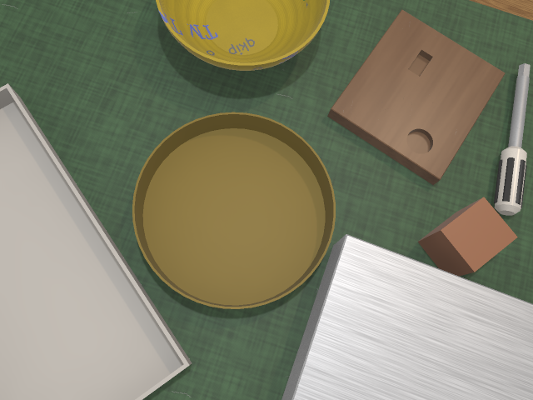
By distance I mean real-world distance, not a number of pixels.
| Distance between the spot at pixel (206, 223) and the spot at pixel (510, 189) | 0.191 metres |
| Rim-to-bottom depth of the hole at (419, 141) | 0.005 metres |
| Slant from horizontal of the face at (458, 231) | 0° |
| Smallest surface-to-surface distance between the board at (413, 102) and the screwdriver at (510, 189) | 0.009 metres |
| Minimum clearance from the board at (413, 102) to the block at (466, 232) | 0.022 metres |
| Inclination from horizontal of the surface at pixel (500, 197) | 68° |
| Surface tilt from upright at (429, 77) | 90° |
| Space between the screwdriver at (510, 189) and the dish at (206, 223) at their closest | 0.106 metres |
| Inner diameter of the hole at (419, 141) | 0.017 metres |
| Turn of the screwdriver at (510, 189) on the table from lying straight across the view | 76° |
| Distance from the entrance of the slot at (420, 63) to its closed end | 0.006 metres |
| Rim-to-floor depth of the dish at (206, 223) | 0.018 metres |
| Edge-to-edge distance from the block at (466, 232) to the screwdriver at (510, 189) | 0.019 metres |
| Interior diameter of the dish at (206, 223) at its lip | 0.115 metres |
